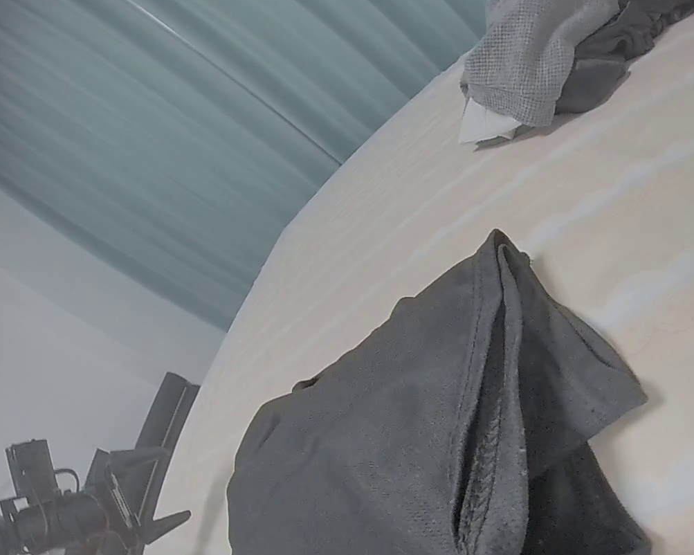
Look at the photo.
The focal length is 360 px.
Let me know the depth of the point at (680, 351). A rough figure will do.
84 mm
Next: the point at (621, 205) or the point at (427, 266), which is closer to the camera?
the point at (621, 205)
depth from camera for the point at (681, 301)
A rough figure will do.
94 mm
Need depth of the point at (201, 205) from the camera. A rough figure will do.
2048 mm
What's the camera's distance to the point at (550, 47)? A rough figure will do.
227 mm
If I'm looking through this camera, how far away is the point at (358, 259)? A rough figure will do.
439 mm
